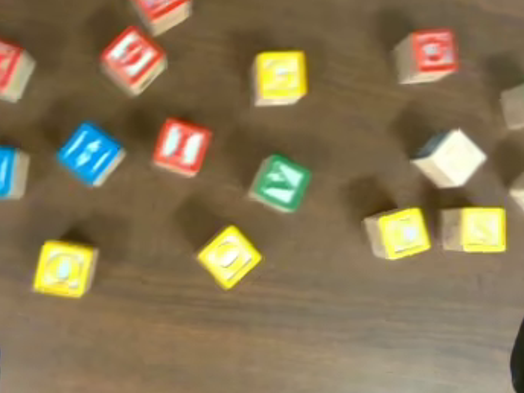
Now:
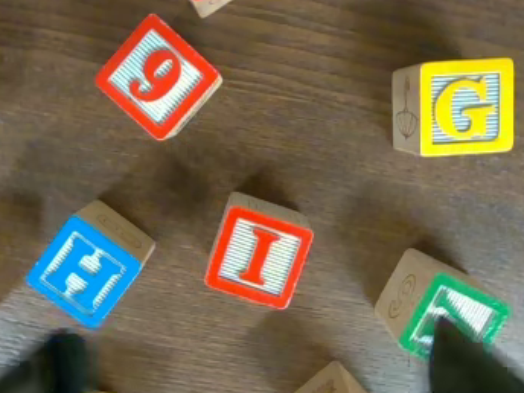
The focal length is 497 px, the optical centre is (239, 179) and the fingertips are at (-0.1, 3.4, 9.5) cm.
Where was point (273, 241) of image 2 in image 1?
[190, 135]
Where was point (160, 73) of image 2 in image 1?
[134, 52]
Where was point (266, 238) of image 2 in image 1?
[186, 133]
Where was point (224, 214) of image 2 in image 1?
[164, 124]
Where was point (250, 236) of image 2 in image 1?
[178, 133]
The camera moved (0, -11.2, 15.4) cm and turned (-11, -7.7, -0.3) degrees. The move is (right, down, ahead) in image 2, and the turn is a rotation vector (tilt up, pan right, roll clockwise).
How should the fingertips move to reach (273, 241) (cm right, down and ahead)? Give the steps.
In image 1: (190, 135)
Lens distortion: small
Without the rotation = (190, 135) rotated by (11, 7.7, 0.3) degrees = (257, 36)
Disparity in y = 36 - 241 = -205 px
Pixels from centre = 36 - 179 = -143 px
Depth = (focal length * move down - pixels from centre * move ahead) / disparity = (497 * (-11.2) - (-143) * 15.4) / (-205) = (-5566.4 - (-2202.2)) / (-205) = -3364.2 / (-205) = 16.4 cm
Right of the camera = (x - centre x) * depth / focal length = (273 - 239) * 16.4 / 497 = 1.1 cm
Down from the camera = (y - centre y) * depth / focal length = (241 - 179) * 16.4 / 497 = 2.0 cm
From the fingertips = (right, down, depth) - fingertips = (1.1, 2.0, 16.4) - (-0.1, 3.4, 9.5) = (1.2, -1.4, 6.9) cm
Between the fingers? no
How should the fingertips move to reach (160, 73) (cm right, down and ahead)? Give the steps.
In image 1: (134, 52)
Lens distortion: small
Without the rotation = (134, 52) rotated by (11, 7.7, 0.3) degrees = (198, -53)
Disparity in y = -53 - 73 = -126 px
Pixels from centre = -53 - 179 = -232 px
Depth = (focal length * move down - pixels from centre * move ahead) / disparity = (497 * (-11.2) - (-232) * 15.4) / (-126) = (-5566.4 - (-3572.8)) / (-126) = -1993.6 / (-126) = 15.8 cm
Right of the camera = (x - centre x) * depth / focal length = (160 - 239) * 15.8 / 497 = -2.5 cm
Down from the camera = (y - centre y) * depth / focal length = (73 - 179) * 15.8 / 497 = -3.4 cm
From the fingertips = (right, down, depth) - fingertips = (-2.5, -3.4, 15.8) - (-0.1, 3.4, 9.5) = (-2.4, -6.8, 6.3) cm
Between the fingers? no
